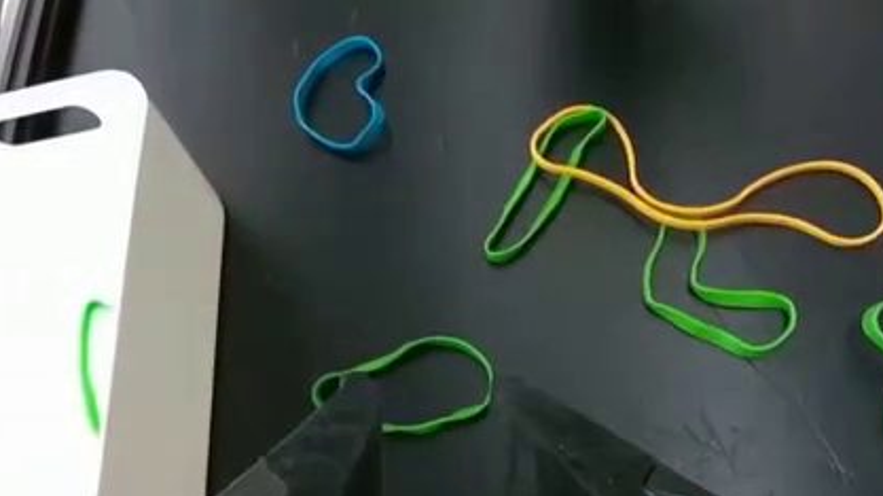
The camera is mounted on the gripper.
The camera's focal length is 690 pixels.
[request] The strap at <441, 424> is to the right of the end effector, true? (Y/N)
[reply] Y
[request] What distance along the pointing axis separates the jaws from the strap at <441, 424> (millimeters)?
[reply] 137 millimeters forward.
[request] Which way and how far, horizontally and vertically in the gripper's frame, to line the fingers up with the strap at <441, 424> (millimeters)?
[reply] 15 millimeters right, 88 millimeters down.
